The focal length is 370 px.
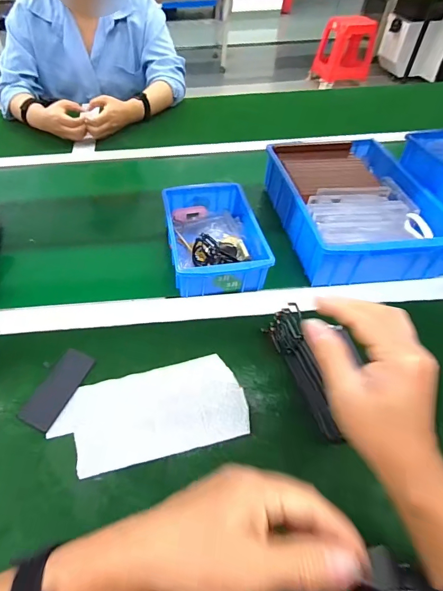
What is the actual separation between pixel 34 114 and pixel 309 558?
947 mm

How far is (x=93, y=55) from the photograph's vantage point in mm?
911

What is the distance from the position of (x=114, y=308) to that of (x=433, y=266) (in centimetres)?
45.2

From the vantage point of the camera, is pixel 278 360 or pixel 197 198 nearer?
pixel 278 360

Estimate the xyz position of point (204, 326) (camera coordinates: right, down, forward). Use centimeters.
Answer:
(-3.1, 3.8, 50.6)

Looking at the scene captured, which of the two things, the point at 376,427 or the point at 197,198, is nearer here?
the point at 376,427

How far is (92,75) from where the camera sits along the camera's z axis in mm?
939

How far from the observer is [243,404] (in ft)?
1.417

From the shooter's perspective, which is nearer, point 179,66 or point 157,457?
point 157,457

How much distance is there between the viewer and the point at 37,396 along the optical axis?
1.333ft

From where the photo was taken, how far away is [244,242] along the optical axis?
0.588 m

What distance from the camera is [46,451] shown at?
14.63 inches

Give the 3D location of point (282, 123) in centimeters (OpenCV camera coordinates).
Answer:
(15.5, -48.6, 101.7)

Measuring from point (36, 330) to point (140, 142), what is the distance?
0.578m

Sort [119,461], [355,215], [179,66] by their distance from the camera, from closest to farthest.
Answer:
[119,461] < [355,215] < [179,66]

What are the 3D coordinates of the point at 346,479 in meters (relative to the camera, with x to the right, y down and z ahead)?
(0.112, 0.174, 0.398)

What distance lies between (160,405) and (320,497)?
20.6 centimetres

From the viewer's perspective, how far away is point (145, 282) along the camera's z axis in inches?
35.02

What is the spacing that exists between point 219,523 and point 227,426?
0.190 metres

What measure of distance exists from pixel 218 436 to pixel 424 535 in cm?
18.3

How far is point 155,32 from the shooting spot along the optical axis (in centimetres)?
90.6

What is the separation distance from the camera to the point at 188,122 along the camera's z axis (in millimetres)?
946

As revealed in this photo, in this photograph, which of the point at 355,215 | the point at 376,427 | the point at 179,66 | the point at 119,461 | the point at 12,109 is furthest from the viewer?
the point at 179,66
